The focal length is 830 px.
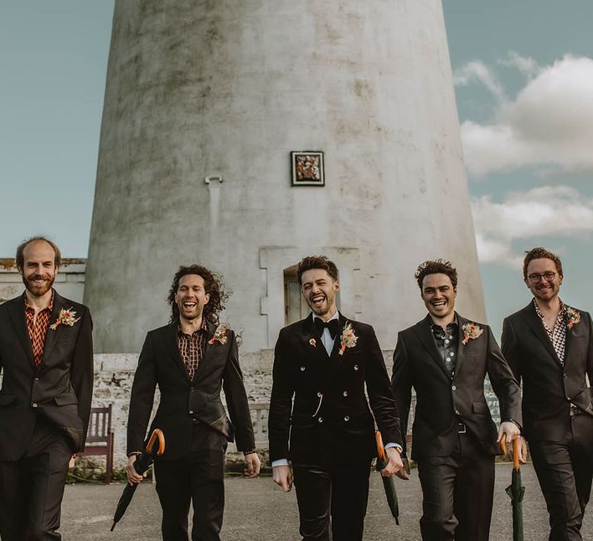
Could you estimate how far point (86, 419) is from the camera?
176 inches

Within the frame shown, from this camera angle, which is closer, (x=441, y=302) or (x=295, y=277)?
(x=441, y=302)

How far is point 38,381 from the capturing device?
436 cm

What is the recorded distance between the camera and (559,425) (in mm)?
4923

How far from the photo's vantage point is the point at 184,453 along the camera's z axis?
441 centimetres

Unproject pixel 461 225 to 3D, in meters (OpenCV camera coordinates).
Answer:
(3.10, -0.84, 15.59)

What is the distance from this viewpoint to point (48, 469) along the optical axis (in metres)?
4.21

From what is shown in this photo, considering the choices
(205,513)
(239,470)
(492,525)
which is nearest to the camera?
(205,513)

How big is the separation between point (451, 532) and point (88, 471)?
726 centimetres

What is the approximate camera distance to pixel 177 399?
457cm

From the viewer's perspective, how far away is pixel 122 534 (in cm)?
651

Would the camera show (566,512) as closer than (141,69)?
Yes

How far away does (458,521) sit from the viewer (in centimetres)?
439

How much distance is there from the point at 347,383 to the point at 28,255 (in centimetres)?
185

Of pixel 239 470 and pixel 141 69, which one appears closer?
pixel 239 470

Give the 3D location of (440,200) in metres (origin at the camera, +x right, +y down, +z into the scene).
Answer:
(2.63, -1.27, 15.17)

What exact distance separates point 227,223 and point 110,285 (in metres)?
2.50

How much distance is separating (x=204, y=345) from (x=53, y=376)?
85 cm

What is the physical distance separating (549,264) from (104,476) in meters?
7.18

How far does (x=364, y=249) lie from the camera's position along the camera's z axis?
556 inches

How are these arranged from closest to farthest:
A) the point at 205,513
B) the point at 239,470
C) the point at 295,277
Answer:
the point at 205,513 → the point at 239,470 → the point at 295,277

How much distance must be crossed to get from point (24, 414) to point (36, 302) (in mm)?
619

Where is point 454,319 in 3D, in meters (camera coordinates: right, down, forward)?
(0.92, 0.29, 4.84)
